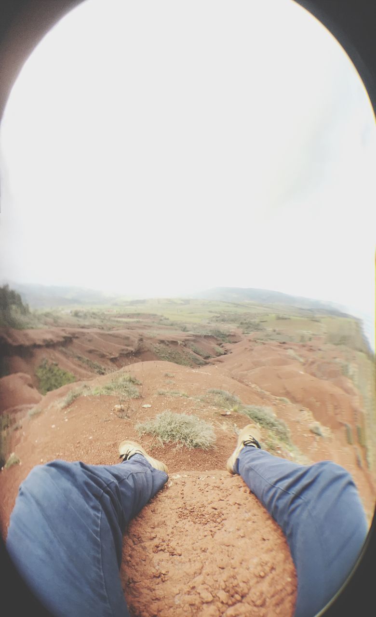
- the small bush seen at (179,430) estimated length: 0.40m
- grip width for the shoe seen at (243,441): 0.12m
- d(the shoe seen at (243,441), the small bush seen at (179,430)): 0.32m
